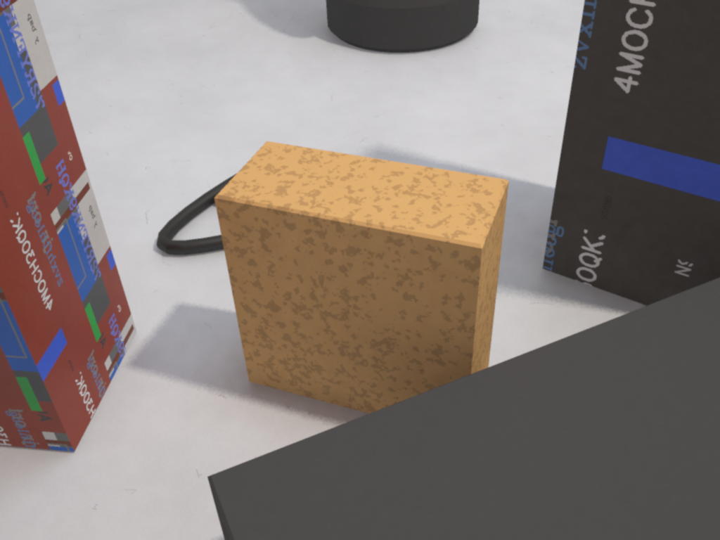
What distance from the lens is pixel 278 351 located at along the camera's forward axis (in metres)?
0.249

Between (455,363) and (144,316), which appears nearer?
(455,363)

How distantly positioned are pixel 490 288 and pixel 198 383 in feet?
0.368

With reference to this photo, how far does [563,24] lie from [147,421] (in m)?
0.411

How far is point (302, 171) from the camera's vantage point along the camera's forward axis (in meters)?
0.224

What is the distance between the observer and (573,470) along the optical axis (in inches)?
6.94

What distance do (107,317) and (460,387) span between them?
13.4 centimetres

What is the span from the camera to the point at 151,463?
0.240 m

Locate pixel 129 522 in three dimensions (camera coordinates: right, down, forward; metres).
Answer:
(-0.070, 0.077, 0.224)

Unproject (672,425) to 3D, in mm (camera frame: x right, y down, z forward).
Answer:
(79, 39, 186)

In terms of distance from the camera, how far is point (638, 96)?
0.808ft

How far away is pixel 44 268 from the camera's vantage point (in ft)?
0.721

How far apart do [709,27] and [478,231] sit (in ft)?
0.328

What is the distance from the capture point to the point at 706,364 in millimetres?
201

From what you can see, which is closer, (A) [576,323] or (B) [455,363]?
(B) [455,363]

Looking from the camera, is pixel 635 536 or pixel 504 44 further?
pixel 504 44

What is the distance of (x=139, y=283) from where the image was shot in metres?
0.313

